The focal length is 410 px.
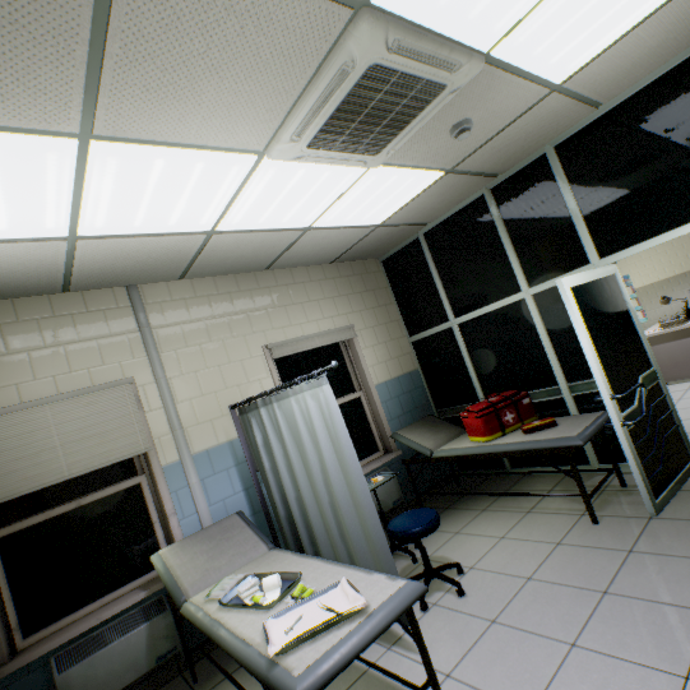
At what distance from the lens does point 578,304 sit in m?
3.43

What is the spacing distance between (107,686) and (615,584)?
3.53 m

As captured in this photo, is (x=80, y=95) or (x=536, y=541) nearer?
(x=80, y=95)

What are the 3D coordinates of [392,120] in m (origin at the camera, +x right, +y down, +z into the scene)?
(0.29, -1.41, 2.62)

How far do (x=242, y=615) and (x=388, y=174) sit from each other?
131 inches

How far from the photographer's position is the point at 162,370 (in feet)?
12.2

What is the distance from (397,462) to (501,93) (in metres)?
3.94

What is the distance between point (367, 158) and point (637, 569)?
3.29m

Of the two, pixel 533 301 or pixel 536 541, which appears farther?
pixel 533 301

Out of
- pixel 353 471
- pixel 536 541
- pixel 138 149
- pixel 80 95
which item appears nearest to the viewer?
pixel 80 95

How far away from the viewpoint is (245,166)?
2.64 m

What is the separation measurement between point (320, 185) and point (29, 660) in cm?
395

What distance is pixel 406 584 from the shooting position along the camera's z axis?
2.01m

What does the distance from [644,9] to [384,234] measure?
9.27ft

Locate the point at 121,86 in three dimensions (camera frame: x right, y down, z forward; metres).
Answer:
(-0.97, -1.12, 1.75)

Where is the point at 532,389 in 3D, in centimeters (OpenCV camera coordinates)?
(212, 51, 472)

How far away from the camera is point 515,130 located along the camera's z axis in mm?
3562

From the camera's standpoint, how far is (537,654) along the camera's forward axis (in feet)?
7.42

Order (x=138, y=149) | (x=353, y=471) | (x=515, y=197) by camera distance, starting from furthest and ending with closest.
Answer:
1. (x=515, y=197)
2. (x=353, y=471)
3. (x=138, y=149)

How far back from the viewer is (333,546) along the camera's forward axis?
9.83 ft

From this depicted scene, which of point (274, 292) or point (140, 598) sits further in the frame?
point (274, 292)

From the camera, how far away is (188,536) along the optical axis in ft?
10.8

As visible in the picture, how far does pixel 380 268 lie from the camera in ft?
19.6
